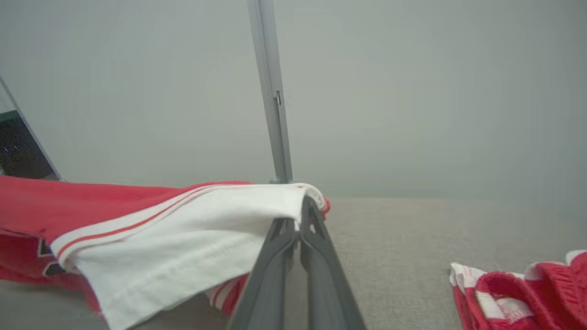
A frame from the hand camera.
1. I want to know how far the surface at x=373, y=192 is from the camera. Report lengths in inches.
26.0
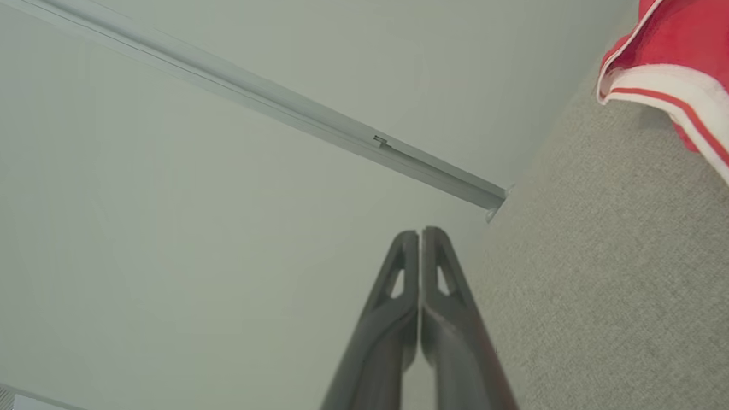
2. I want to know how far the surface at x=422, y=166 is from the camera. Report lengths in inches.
30.2
